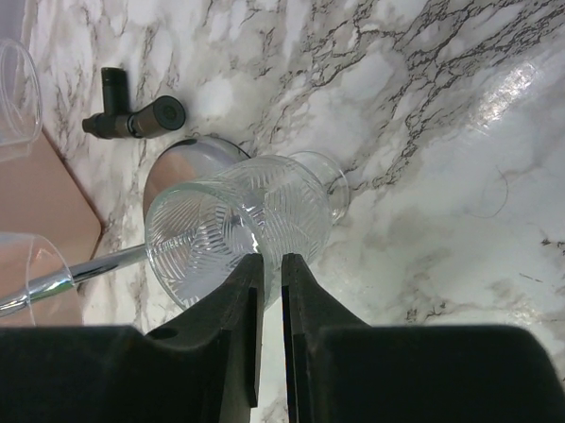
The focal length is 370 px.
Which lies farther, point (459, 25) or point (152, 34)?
point (152, 34)

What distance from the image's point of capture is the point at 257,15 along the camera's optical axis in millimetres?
253

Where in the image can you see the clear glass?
[240, 230]

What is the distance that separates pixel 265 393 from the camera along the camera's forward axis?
32.7 cm

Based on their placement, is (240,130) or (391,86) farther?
(240,130)

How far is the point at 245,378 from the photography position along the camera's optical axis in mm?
96

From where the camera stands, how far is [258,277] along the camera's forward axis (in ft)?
0.41

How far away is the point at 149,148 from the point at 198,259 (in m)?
0.20

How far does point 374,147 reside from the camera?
0.736 feet

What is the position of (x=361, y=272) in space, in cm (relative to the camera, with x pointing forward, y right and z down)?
(24.7, 5.3, 4.1)

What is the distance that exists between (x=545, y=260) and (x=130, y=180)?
0.35 meters

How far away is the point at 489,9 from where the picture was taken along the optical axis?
177 millimetres

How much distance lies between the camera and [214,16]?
27.5cm

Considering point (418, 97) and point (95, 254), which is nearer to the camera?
point (418, 97)

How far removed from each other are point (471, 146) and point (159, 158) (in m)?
0.24

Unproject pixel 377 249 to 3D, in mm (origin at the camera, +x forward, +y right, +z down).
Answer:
(237, 61, 25)

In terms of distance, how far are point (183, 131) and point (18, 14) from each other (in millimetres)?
306

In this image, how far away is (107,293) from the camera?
456mm
